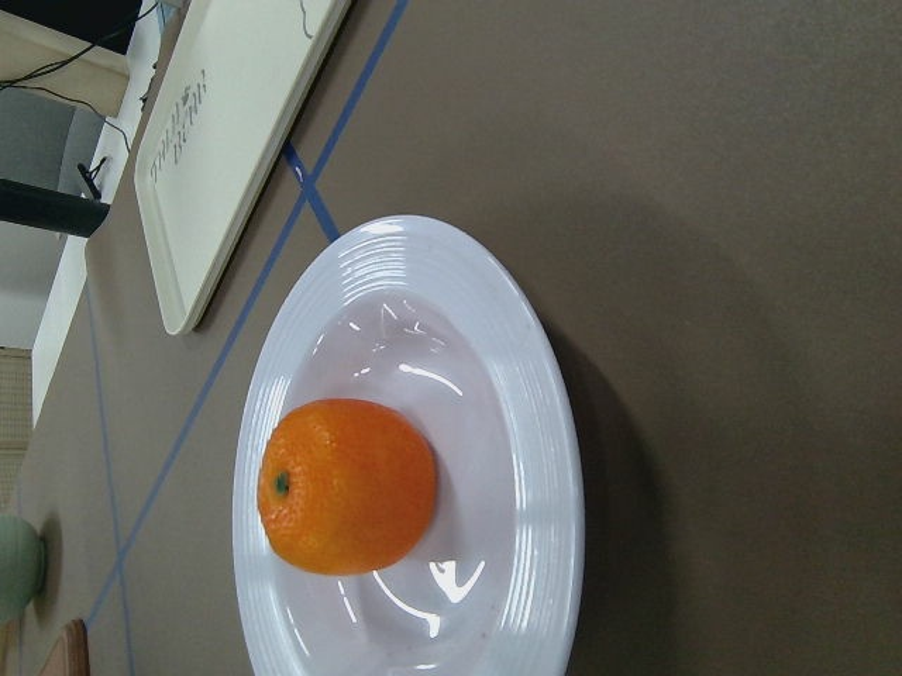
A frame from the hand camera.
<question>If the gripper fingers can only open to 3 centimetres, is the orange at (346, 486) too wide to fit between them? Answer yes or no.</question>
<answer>yes</answer>
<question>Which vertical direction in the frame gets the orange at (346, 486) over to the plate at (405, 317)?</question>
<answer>up</answer>
